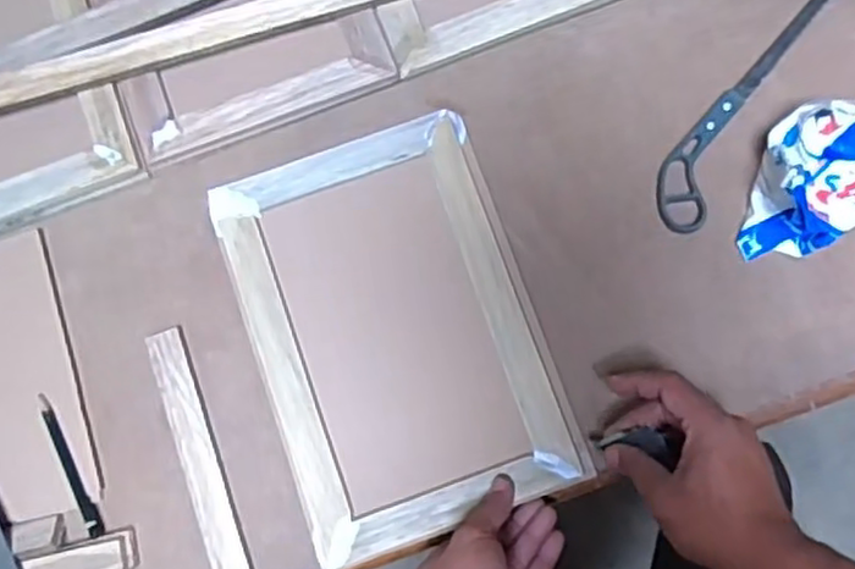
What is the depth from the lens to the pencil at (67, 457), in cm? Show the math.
Opposite edges: (40, 393), (99, 535)
Real size across the line of sight ~ 11.3 cm
Size in pixels = sqrt((99 - 40)**2 + (535 - 393)**2) = 154 px
Focal length ~ 810 px
Distance = focal length * real size / size in pixels = 810 * 11.3 / 154 = 59.4 cm
